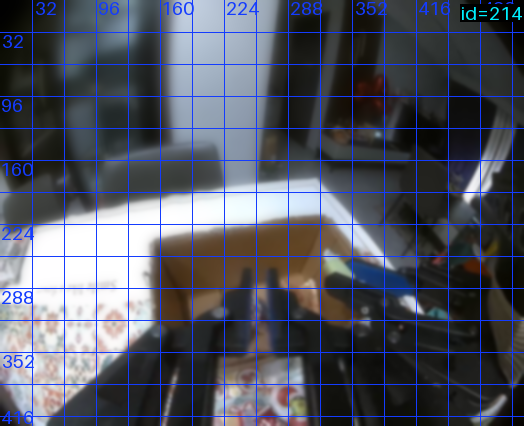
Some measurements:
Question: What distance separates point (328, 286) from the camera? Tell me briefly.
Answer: Roughly 0.13 m.

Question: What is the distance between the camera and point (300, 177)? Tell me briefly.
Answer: Point (300, 177) sits about 2.08 m away.

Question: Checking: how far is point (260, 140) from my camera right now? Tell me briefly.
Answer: 1.30 m or so.

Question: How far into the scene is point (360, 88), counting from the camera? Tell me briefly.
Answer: It's about 1.79 m away.

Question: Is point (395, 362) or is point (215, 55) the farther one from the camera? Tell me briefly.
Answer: The farther one is point (215, 55).

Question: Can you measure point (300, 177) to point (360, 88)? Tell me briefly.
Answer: They're about 1.38 m apart.

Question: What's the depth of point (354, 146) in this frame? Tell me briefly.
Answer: Looks like 2.05 m.

